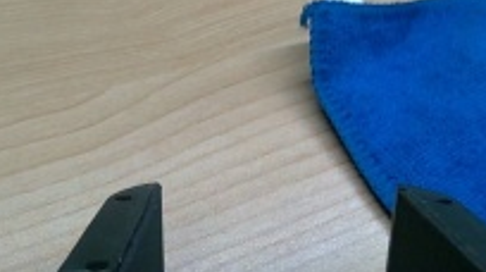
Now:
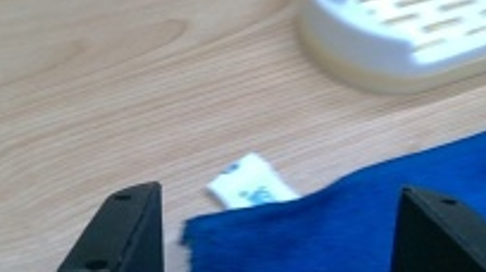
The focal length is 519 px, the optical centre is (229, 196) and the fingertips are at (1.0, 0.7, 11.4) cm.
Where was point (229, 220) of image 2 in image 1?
[339, 10]
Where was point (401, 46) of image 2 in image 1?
out of view
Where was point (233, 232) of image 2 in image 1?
[343, 18]
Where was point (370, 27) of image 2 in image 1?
out of view
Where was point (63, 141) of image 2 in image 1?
out of view
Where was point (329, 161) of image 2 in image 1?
out of view
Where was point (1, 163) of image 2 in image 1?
out of view
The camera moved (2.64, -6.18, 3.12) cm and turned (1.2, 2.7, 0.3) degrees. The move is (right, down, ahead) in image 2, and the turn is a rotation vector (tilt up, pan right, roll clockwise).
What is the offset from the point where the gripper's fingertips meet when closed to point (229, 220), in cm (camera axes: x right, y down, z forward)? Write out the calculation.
In image 1: (339, 10)
Lens distortion: small
With the camera's turn undone = (339, 10) rotated by (-1.2, -2.7, -0.3) degrees = (312, 23)
Shift in y = 23 − 220 = -197 px
Pixels from centre = 23 − 196 = -173 px
Depth = (focal length × move down − pixels from centre × move ahead) / shift = (519 × (-6.18) − (-173) × 3.12) / (-197) = (-3207.42 − (-539.76)) / (-197) = -2667.66 / (-197) = 13.5 cm
Right of the camera = (x − centre x) × depth / focal length = (229 − 229) × 13.5 / 519 = 0.0 cm
Down from the camera = (y − centre y) × depth / focal length = (220 − 196) × 13.5 / 519 = 0.6 cm
From the fingertips = (right, down, depth) − fingertips = (0.0, 0.6, 13.5) − (1.0, 0.7, 11.4) = (-1.0, -0.1, 2.1) cm
Is that point where the fingertips would close? no
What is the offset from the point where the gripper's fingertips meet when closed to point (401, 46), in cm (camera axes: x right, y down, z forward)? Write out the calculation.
In image 1: out of view, so can't triangulate
Estimated depth ≈ 18.1 cm
Right of the camera = (x − centre x) × depth / focal length = (401 − 229) × 18.1 / 519 = 6.0 cm
Down from the camera = (y − centre y) × depth / focal length = (46 − 196) × 18.1 / 519 = -5.2 cm
From the fingertips = (right, down, depth) − fingertips = (6.0, -5.2, 18.1) − (1.0, 0.7, 11.4) = (5.0, -5.9, 6.7) cm
Is that point where the fingertips would close? no
